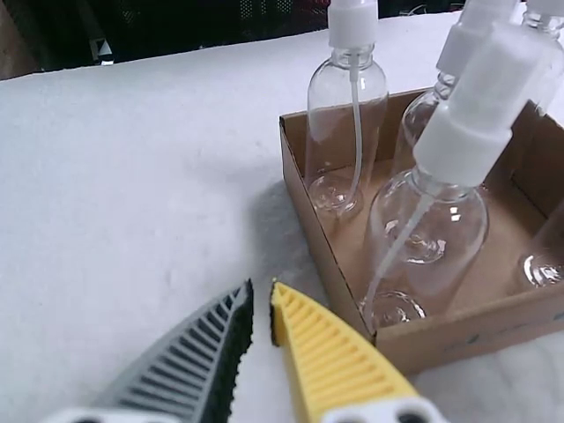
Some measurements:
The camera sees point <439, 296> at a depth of 7.4 inches.
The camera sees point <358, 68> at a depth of 7.9 inches.
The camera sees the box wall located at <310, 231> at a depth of 9.7 inches.
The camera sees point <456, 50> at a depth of 6.3 inches.
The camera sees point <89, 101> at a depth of 15.2 inches.
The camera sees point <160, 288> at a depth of 9.7 inches.
